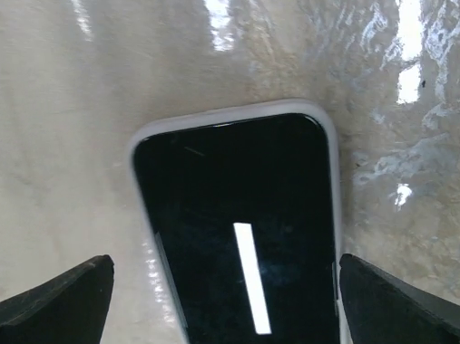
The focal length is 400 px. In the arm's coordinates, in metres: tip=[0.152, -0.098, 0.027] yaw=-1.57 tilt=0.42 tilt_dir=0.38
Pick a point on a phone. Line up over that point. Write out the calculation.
Phone: pixel (235, 166)
Where the gripper would land: (228, 267)
Error right in the image ≈ 0.003 m
Error up in the image ≈ 0.044 m
Image right, in the arm's axes = (cos(yaw), sin(yaw)) = (cos(-1.57), sin(-1.57)) = (0.001, -1.000)
Image up, in the arm's axes = (-sin(yaw), cos(yaw)) = (1.000, 0.001)
Move = error right * image right + error up * image up = 0.003 * (0.001, -1.000) + 0.044 * (1.000, 0.001) = (0.044, -0.003) m
Goal = tip + move = (0.152, -0.098) + (0.044, -0.003) = (0.196, -0.101) m
Distance to move = sqrt(0.044^2 + (-0.003)^2) = 0.044 m
Already lined up (within 0.02 m)? 0.044 >= 0.02, so no
